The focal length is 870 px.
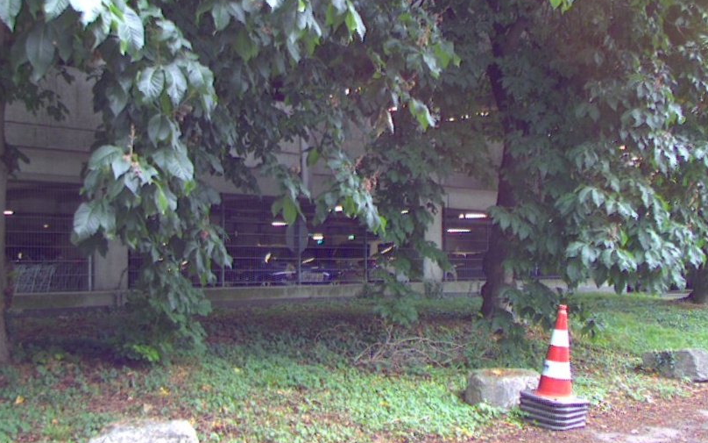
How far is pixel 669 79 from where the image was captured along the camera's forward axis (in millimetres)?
8902

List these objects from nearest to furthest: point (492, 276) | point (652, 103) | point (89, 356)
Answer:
point (89, 356) → point (652, 103) → point (492, 276)

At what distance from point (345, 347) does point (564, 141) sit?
3213mm

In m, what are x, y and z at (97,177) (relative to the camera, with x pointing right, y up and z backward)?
(-1.12, 0.19, -3.68)

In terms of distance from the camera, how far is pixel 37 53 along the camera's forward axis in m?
3.22

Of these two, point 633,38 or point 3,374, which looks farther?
point 633,38

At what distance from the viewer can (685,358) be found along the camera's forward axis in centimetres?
1026

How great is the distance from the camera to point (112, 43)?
348cm

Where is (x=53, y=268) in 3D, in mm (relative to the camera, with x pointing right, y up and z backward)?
(-4321, -644, -12031)

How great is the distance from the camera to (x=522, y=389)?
25.1 ft

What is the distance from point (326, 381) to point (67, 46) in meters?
5.09

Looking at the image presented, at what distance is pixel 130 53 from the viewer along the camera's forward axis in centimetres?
354

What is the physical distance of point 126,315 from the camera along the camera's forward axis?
7624 mm

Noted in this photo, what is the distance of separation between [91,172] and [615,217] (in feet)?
21.2

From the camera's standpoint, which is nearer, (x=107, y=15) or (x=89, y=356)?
(x=107, y=15)

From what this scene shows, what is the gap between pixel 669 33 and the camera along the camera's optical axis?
977 cm

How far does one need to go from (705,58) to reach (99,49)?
7.82m

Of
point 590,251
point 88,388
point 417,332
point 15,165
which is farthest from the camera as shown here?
point 417,332

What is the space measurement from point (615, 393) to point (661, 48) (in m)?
3.36

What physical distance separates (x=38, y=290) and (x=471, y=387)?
22.1ft

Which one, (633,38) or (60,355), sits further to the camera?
(633,38)

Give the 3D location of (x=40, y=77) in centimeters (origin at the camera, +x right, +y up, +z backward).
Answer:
(-119, 53, -318)

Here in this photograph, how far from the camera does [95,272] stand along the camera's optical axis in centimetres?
1258
